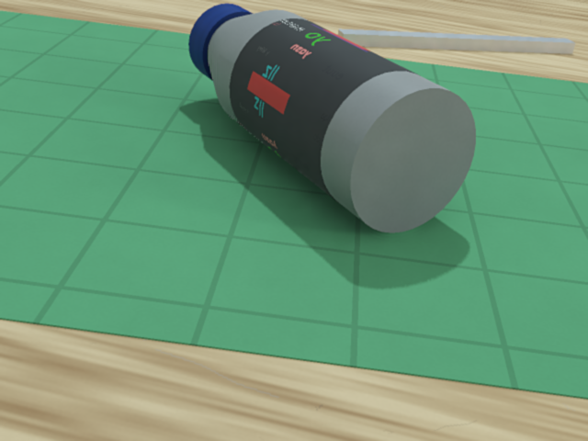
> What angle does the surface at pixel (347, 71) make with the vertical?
~64 deg
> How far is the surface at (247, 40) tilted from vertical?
~43 deg
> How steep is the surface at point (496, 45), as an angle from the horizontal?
~90 deg
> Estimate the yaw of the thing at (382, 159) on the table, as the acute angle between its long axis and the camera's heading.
~33 deg
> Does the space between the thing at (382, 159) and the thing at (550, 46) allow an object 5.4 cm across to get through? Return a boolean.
True
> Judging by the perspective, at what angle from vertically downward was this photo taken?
~63 deg
